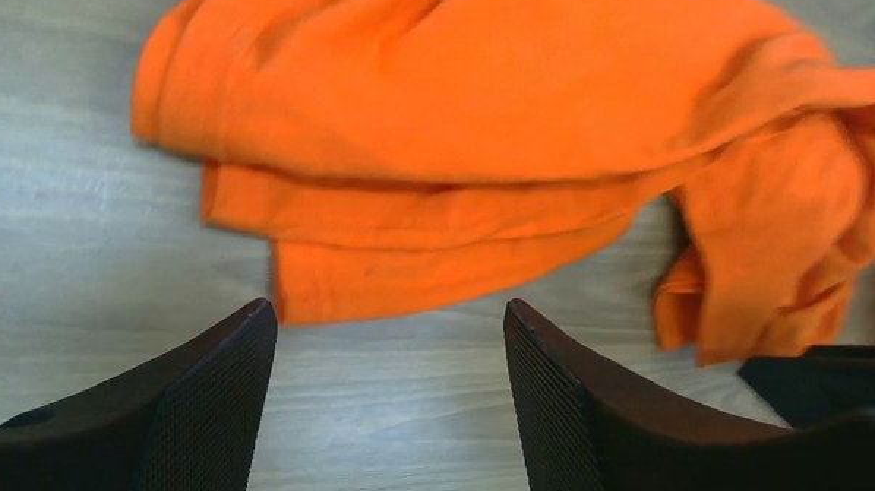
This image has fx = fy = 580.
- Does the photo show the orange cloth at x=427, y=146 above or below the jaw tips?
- above
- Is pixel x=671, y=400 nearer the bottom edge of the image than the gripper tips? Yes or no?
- yes
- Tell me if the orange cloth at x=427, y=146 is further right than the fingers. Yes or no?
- yes
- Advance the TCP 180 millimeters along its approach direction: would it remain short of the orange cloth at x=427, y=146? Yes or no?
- no
